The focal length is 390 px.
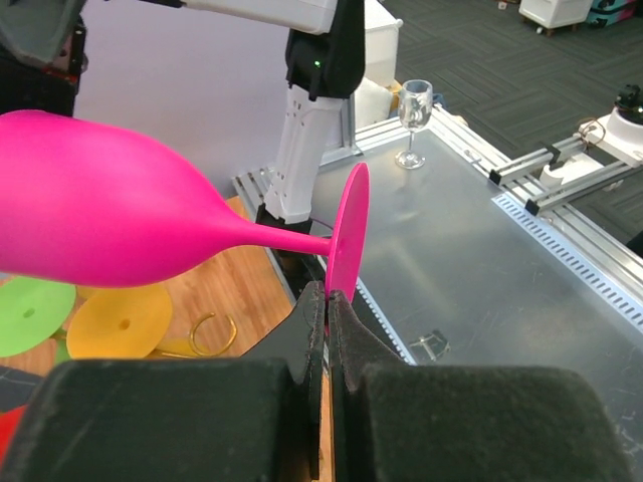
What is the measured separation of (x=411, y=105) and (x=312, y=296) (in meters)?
0.754

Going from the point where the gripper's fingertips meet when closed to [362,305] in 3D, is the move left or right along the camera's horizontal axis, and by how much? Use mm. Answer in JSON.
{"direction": "right", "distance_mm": 59}

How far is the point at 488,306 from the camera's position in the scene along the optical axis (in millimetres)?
649

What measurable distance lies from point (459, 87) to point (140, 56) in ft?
8.283

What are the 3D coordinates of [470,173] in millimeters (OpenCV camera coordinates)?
(319, -159, 872)

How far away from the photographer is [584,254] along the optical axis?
70.1 cm

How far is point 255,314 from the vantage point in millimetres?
671

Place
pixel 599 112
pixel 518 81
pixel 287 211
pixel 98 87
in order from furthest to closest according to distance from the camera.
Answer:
pixel 518 81 → pixel 599 112 → pixel 98 87 → pixel 287 211

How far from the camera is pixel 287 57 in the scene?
50.7cm

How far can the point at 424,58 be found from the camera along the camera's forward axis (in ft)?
10.012

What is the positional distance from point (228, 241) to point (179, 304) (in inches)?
22.47

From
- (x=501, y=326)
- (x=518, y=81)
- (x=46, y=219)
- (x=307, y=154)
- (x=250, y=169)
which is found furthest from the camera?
(x=518, y=81)

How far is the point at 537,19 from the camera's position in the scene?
3.132 meters

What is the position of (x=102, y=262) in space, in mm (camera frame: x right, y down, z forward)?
(-97, 8, 168)

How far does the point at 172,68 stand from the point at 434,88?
2.414 m

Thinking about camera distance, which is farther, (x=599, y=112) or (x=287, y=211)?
(x=599, y=112)

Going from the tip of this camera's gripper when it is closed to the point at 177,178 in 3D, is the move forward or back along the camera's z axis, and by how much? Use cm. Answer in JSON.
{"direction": "forward", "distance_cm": 2.5}

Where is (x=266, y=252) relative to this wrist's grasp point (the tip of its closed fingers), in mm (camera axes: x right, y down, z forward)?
(-117, -3, 612)

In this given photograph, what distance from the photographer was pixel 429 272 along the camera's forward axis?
0.704 metres

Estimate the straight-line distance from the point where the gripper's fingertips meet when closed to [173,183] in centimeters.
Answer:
8.4

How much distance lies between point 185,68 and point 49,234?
0.648m

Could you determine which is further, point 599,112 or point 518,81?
point 518,81

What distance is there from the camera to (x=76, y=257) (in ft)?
0.546

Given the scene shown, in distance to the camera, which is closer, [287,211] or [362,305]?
[287,211]

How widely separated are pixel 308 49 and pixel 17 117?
374 mm

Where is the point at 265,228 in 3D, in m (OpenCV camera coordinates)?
(-0.028, -0.007, 0.177)

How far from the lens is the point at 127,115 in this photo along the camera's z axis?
72.1 cm
